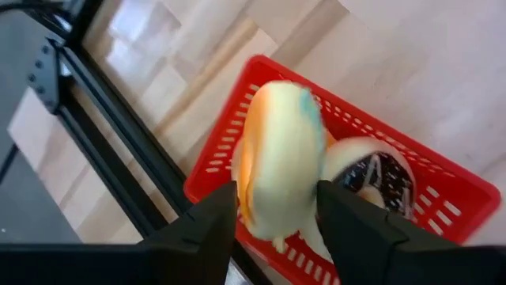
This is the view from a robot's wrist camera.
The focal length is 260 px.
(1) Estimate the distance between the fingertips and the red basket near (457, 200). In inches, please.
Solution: 4.3 inches
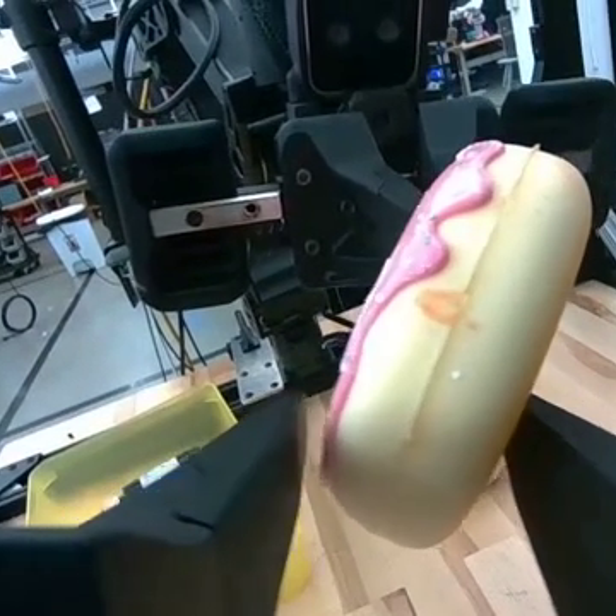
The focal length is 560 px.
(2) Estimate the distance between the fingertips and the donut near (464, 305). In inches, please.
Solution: 1.4 inches
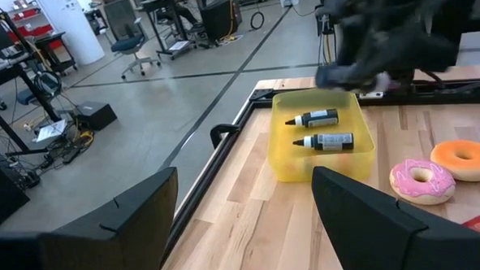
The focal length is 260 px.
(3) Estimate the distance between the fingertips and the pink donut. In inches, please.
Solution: 17.6 inches
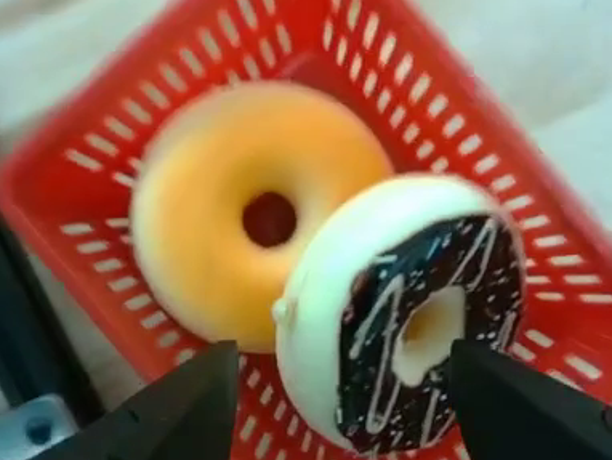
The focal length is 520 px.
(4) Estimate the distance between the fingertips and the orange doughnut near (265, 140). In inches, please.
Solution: 2.7 inches
